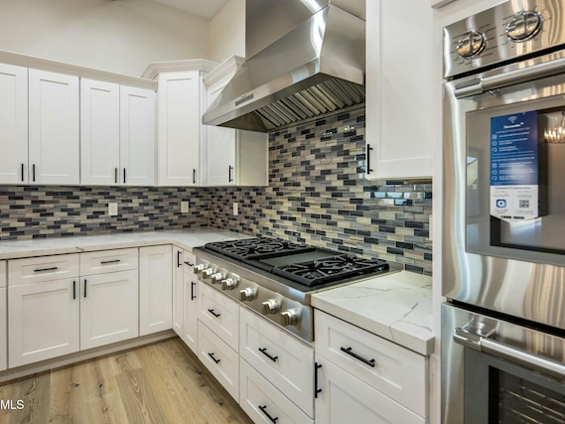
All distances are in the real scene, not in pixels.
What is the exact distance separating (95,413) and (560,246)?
2.37 meters

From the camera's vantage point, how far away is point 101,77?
272 centimetres

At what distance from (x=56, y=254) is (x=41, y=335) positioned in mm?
585

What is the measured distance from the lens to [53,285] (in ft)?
7.55

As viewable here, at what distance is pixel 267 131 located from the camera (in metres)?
2.72

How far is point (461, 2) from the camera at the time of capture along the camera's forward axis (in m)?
0.88

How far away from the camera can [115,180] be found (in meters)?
2.82

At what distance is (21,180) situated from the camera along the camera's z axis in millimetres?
2424

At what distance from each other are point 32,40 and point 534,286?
371 centimetres

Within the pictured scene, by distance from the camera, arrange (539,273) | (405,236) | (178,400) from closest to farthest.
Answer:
(539,273)
(405,236)
(178,400)

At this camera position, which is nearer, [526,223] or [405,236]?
[526,223]

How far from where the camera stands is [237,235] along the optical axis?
9.61 ft

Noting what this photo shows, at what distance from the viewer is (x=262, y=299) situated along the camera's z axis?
158cm

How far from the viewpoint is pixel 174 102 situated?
2926 mm

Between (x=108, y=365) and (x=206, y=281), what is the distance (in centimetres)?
112

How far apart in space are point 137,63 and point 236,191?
1.62 metres

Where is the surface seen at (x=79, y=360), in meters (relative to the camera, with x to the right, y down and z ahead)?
(-1.59, 1.17, 2.48)

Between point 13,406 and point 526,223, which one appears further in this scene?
point 13,406

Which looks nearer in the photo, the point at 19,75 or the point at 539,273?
the point at 539,273

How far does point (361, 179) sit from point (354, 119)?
1.17 feet

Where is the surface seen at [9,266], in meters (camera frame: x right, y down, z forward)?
(-1.87, 0.37, 2.15)

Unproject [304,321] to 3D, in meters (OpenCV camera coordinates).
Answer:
(0.09, 0.45, 1.34)

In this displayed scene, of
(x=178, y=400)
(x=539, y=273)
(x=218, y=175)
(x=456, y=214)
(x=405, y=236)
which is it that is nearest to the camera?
(x=539, y=273)
